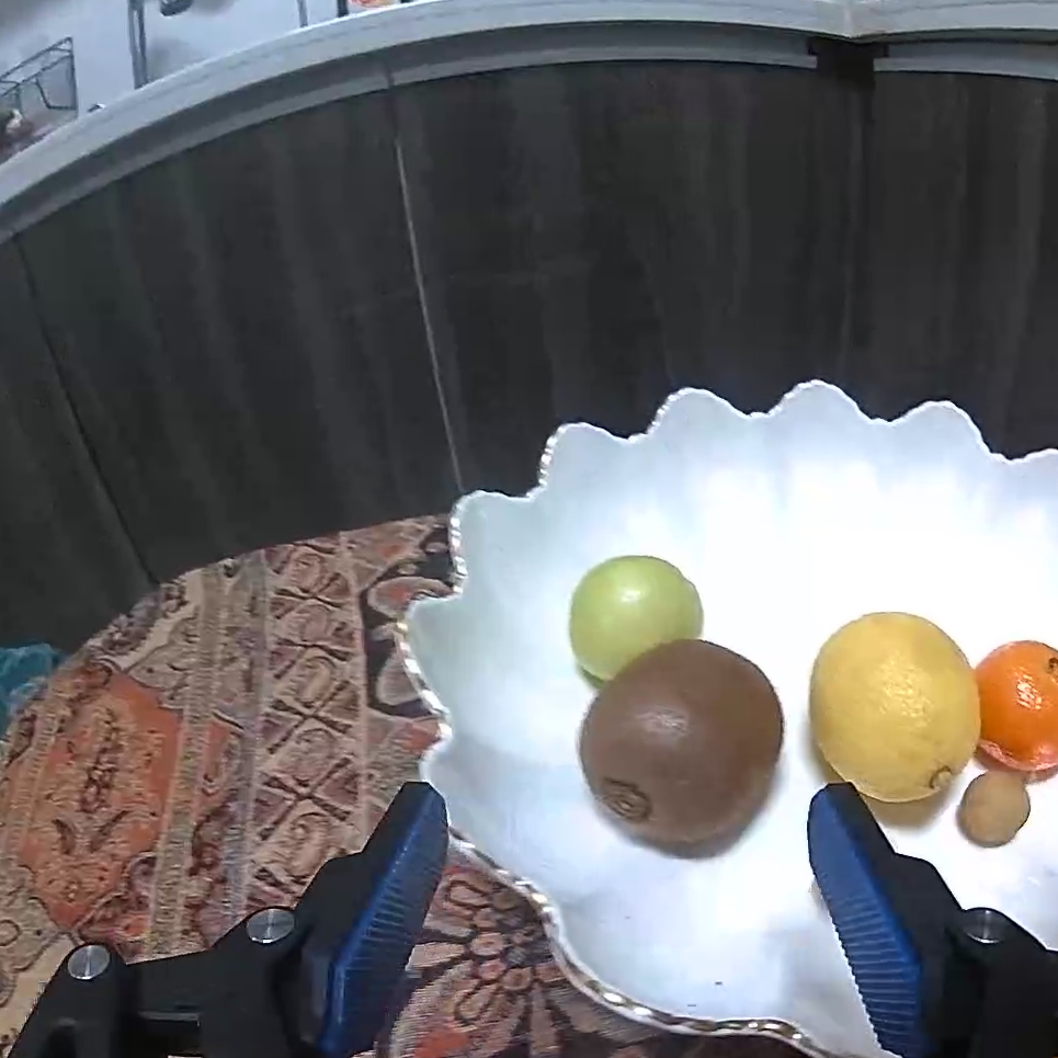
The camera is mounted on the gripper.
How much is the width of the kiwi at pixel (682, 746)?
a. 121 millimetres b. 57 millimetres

b

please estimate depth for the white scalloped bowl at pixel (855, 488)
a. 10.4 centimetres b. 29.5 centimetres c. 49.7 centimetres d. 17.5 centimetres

b

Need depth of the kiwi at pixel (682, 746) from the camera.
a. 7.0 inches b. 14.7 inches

a

